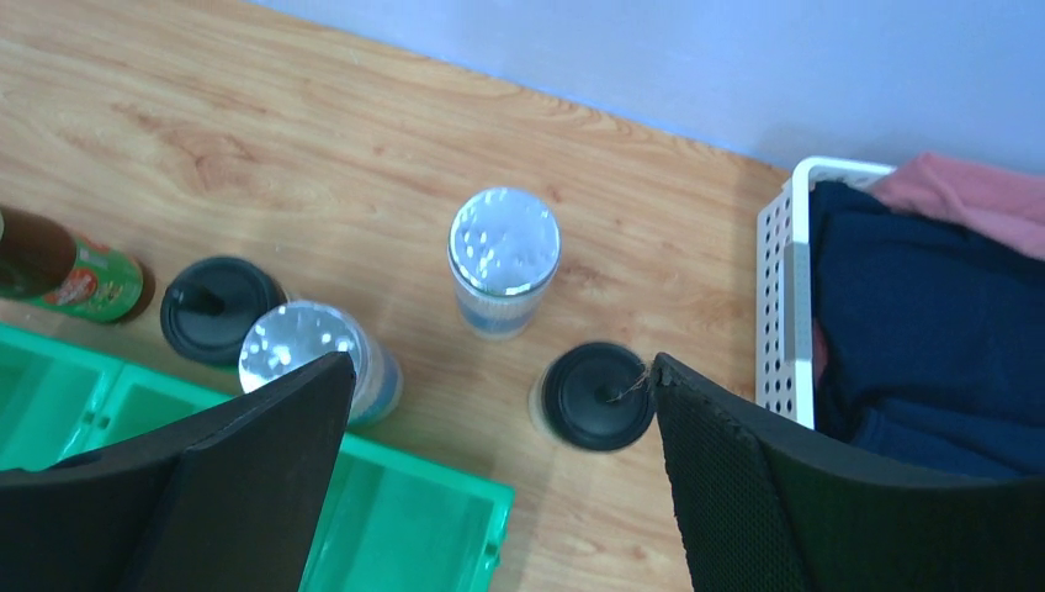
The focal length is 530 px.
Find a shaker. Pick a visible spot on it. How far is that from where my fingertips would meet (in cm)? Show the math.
Where the fingertips would meet: at (496, 362), depth ≈ 14.9 cm
Shaker: at (505, 243), depth ≈ 26.7 cm
Forward = object depth - fingertip depth = 26.7 - 14.9 = 11.8 cm
Right of the fingertips ≈ 0.0 cm
Down from the fingertips ≈ -4.4 cm
Distance = sqrt(forward^2 + right^2 + down^2) = sqrt(11.8^2 + 0.0^2 + (-4.4)^2) = 12.6 cm
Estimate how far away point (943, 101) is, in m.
0.347
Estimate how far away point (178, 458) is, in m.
0.077
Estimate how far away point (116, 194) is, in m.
0.414
